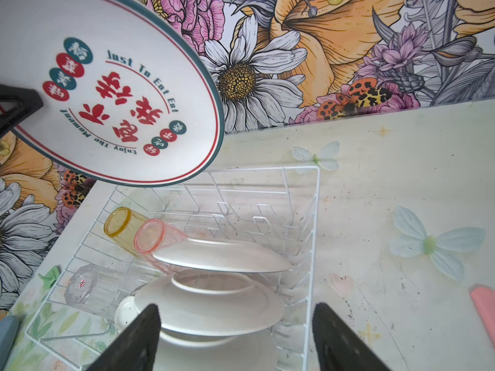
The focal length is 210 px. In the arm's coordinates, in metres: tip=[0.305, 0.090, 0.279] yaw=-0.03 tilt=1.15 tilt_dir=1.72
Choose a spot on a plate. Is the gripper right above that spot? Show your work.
Plate: pixel (127, 121)
Where the gripper would land: (304, 348)
Gap right in the image ~ -0.109 m
Gap up in the image ~ 0.172 m
Image right, in the arm's axes = (cos(yaw), sin(yaw)) = (cos(-0.03), sin(-0.03)) = (1.000, -0.030)
Image up, in the arm's axes = (-sin(yaw), cos(yaw)) = (0.030, 1.000)
Move = gap right * image right + gap up * image up = -0.109 * (1.000, -0.030) + 0.172 * (0.030, 1.000) = (-0.104, 0.175) m
New position = tip + move = (0.305, 0.090) + (-0.104, 0.175) = (0.201, 0.265) m
Length of the move = sqrt((-0.104)**2 + 0.175**2) = 0.204 m
Lined up (within 0.02 m)? 0.204 >= 0.02, so no
